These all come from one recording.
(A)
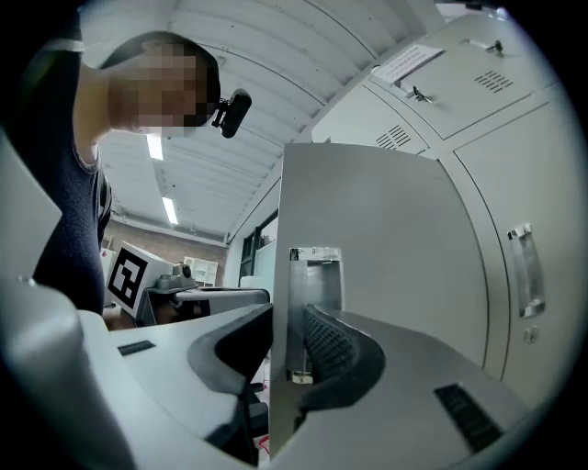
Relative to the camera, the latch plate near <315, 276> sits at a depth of 11 centimeters.
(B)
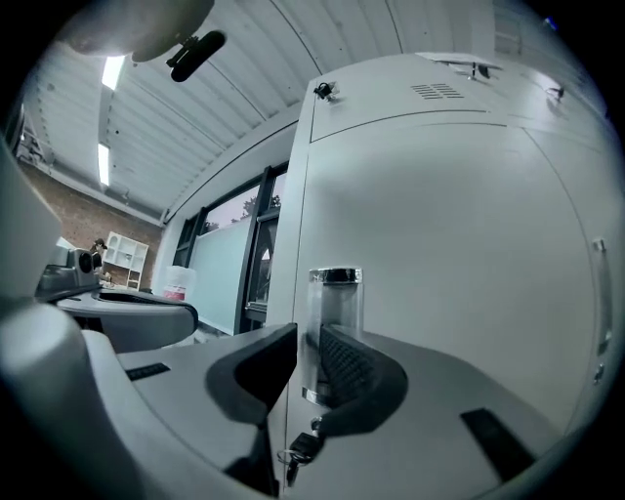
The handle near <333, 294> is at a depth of 11 centimeters.
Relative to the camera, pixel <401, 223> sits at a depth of 10 centimeters.
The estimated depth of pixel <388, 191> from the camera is 11 centimeters.
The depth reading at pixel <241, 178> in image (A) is 212 centimeters.
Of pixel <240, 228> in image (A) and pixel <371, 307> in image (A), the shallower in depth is pixel <371, 307> in image (A).
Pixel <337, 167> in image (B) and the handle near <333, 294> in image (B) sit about 13 centimeters from each other.
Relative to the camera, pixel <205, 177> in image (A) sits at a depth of 203 centimeters.
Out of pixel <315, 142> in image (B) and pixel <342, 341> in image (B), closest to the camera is pixel <342, 341> in image (B).
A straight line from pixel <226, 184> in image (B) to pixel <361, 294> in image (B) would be 227 centimeters long.
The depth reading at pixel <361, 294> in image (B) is 10 centimeters.
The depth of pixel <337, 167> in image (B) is 14 centimeters.
